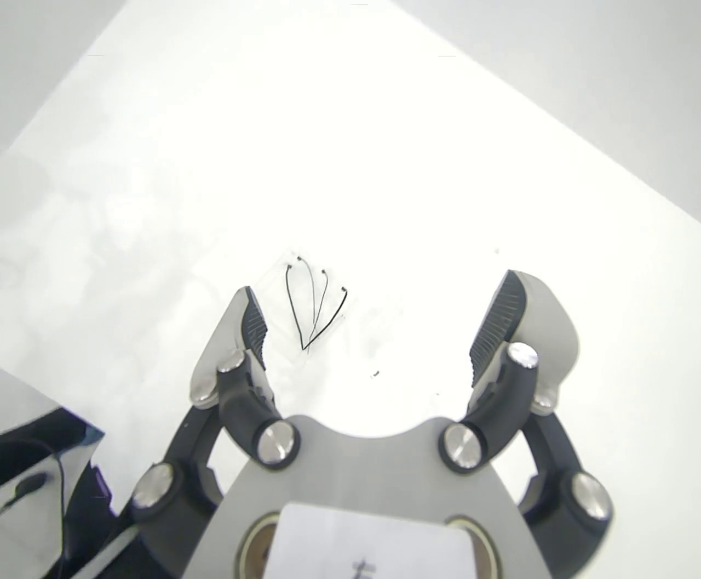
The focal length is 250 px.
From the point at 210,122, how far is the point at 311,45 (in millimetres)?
152

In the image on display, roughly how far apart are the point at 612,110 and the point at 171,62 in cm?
55.3

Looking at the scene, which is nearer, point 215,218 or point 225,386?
point 225,386

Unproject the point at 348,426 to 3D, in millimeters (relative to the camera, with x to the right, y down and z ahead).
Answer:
(-26, 178, 279)

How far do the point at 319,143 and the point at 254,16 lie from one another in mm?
171

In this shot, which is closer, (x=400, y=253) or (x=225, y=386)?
(x=225, y=386)

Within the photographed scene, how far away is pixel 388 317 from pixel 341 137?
8.74 inches

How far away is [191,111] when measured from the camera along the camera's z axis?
284 mm

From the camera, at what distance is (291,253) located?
28.3 cm

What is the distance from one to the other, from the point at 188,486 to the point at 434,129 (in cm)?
35.2

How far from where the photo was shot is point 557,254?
302mm

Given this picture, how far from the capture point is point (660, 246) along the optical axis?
0.310 meters

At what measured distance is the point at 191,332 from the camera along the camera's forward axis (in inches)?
10.75

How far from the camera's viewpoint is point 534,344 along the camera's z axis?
79 mm

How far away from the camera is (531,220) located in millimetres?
302

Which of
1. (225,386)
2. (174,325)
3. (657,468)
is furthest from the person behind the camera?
(657,468)

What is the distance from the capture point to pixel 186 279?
275 mm

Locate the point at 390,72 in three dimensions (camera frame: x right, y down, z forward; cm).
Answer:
(2.3, -24.2, 29.8)

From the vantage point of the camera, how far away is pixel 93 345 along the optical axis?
26.6 centimetres

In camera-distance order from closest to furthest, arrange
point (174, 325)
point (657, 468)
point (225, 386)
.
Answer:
point (225, 386), point (174, 325), point (657, 468)

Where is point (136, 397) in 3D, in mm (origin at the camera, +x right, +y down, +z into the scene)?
(-257, 139, 267)

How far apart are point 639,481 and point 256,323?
484mm

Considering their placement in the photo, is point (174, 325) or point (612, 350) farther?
point (612, 350)
